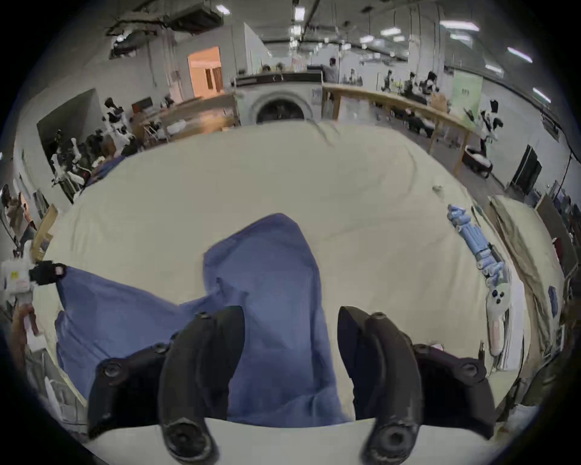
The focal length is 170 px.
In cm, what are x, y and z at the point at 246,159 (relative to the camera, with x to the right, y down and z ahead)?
(-12.1, -20.1, 43.9)

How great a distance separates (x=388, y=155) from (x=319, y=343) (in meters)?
0.56

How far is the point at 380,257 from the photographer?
0.23 metres

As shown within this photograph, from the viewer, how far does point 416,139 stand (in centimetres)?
238.8

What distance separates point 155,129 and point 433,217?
4.74 metres

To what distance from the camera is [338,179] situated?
0.36m

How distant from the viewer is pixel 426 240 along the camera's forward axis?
0.819ft

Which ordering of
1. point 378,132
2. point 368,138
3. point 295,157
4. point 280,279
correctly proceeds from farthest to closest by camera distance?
point 378,132 → point 368,138 → point 295,157 → point 280,279

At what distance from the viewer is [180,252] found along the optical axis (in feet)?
0.82

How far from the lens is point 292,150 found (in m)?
0.46

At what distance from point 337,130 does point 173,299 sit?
0.72m

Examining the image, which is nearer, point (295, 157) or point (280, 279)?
point (280, 279)

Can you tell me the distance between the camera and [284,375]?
0.13m

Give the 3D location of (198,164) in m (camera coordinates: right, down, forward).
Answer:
(-0.282, -0.207, 0.451)

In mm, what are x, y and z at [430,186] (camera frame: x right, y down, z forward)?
(390, -129, 363)

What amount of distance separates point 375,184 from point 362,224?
140mm

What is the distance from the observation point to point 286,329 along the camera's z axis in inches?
5.85

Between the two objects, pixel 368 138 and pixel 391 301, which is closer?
pixel 391 301

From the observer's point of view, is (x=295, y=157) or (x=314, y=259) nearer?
(x=314, y=259)

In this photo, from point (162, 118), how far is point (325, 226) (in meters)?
1.68

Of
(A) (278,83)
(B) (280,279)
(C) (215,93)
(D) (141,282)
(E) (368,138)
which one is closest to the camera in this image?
(B) (280,279)

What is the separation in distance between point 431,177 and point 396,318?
0.46m

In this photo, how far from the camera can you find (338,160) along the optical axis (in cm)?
41.9
